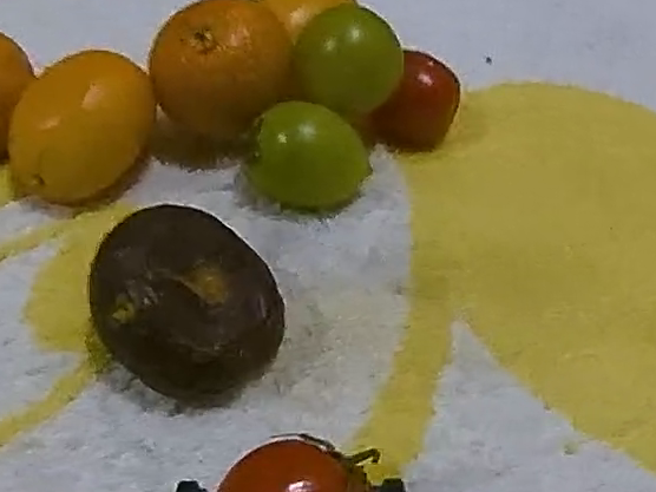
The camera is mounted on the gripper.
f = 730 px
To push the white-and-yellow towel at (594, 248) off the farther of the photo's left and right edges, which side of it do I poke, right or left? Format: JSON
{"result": "right"}

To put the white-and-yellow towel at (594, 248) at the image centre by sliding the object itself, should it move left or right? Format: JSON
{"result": "left"}

